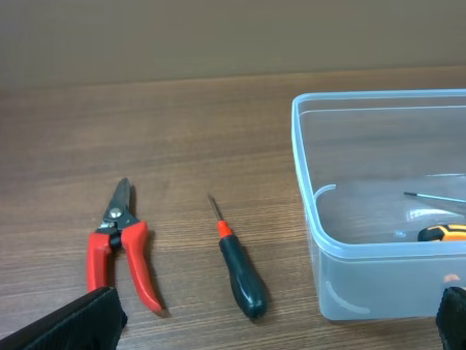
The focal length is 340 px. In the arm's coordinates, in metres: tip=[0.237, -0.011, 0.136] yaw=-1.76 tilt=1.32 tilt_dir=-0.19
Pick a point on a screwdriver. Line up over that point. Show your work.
Screwdriver: pixel (248, 290)
Spot straight below the gripper: below the image
Gap right in the image ≈ -0.026 m
Gap up in the image ≈ 0.088 m
Image right, in the arm's axes = (cos(yaw), sin(yaw)) = (cos(-1.76), sin(-1.76)) = (-0.188, -0.982)
Image up, in the arm's axes = (-sin(yaw), cos(yaw)) = (0.982, -0.188)
Move = gap right × image right + gap up × image up = -0.026 × (-0.188, -0.982) + 0.088 × (0.982, -0.188) = (0.091, 0.009) m
Target = tip + move = (0.237, -0.011) + (0.091, 0.009) = (0.328, -0.002) m
Distance to move = √(0.091² + 0.009²) = 0.091 m
Lined up before moving (within 0.02 m)? 0.091 ≥ 0.02, so no
